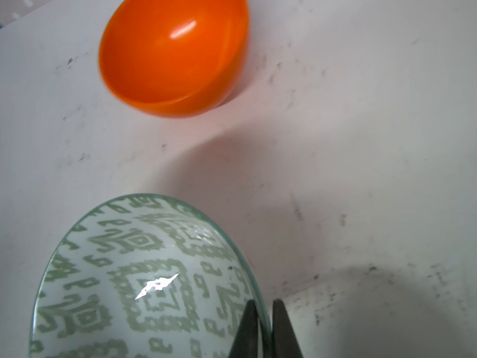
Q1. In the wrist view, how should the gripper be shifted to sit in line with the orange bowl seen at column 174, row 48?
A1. Left 3.1 in, up 4.2 in.

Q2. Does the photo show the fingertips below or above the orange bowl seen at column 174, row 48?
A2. Below.

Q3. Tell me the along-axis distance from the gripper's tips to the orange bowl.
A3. 5.9 in.

